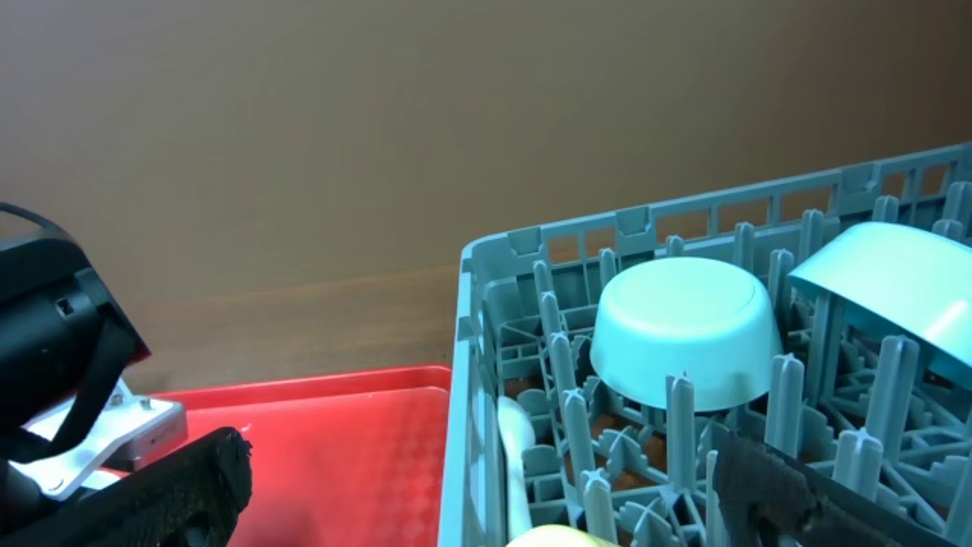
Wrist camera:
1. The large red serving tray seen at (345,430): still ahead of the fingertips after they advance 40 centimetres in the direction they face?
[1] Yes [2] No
[2]
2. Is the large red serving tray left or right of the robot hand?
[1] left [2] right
[1]
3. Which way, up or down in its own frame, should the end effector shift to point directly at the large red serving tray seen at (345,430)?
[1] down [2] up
[1]
